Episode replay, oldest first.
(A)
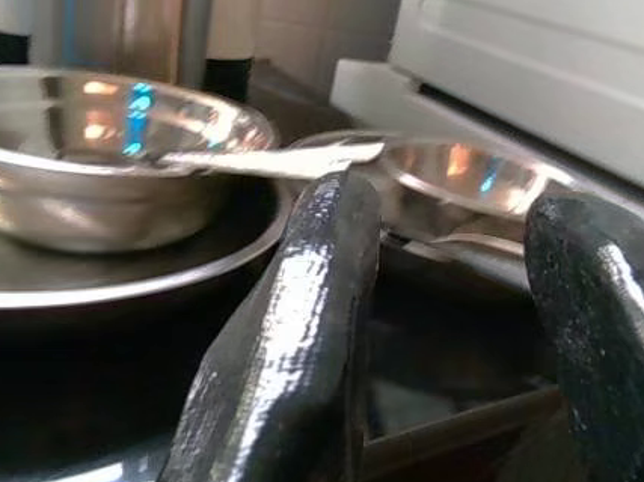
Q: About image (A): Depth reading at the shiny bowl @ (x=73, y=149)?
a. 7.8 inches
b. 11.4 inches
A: b
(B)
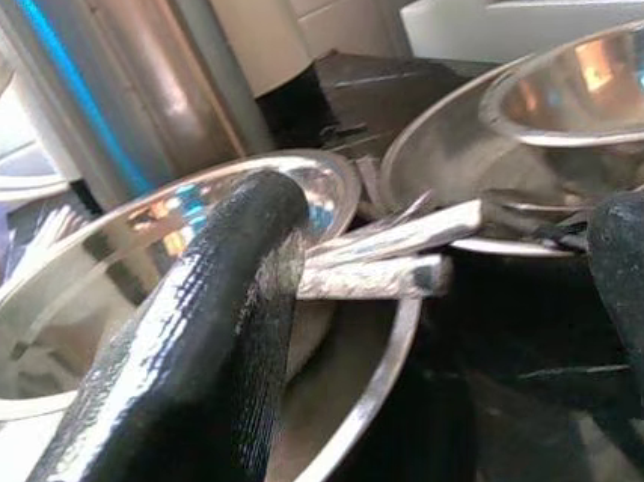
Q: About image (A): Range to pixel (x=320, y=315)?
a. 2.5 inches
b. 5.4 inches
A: a
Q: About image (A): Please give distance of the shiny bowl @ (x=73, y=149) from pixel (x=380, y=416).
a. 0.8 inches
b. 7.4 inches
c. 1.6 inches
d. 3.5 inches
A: b
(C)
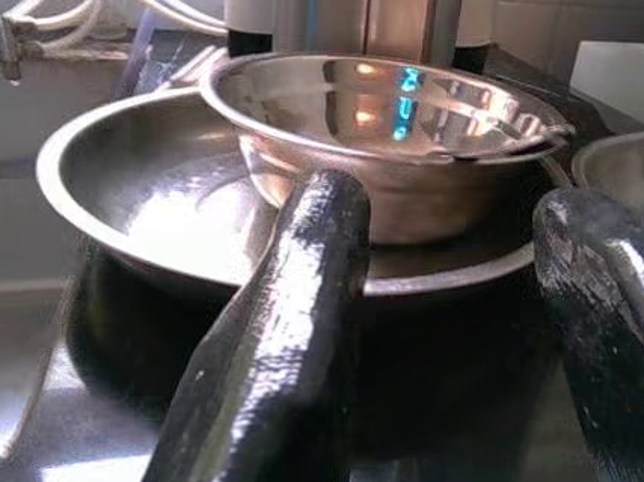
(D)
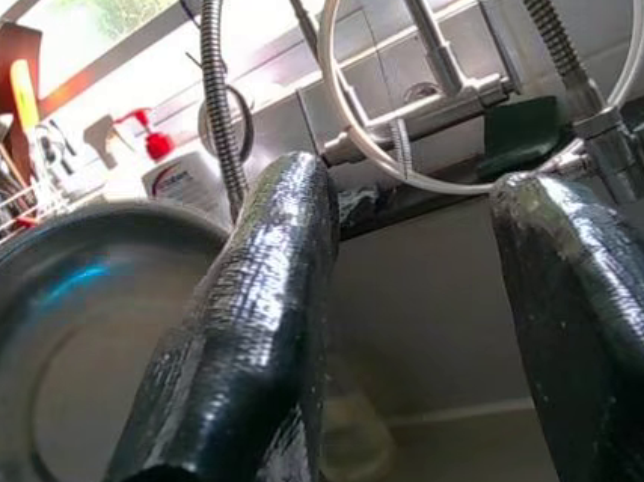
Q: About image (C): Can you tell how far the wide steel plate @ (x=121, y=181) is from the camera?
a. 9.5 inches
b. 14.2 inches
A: a
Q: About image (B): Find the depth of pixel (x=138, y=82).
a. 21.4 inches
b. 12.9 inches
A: b
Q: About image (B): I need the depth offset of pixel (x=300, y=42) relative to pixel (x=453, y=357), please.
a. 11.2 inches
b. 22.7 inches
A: a
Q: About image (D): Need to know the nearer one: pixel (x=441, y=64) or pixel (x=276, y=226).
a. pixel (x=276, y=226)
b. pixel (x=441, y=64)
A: a
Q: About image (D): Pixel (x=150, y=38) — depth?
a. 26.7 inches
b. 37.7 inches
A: a
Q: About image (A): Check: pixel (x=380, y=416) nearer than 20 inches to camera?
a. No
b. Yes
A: b
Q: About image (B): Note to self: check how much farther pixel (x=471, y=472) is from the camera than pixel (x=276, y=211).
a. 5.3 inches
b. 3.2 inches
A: b
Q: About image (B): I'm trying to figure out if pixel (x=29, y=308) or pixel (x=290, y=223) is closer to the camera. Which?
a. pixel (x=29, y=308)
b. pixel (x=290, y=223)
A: b
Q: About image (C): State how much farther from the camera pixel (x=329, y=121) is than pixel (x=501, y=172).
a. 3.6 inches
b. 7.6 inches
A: a
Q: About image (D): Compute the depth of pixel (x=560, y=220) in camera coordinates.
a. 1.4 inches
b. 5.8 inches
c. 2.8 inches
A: c
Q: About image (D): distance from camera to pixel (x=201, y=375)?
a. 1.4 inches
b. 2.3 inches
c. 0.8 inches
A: b
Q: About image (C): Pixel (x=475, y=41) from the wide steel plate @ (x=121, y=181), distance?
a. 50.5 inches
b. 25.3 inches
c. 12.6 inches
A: c
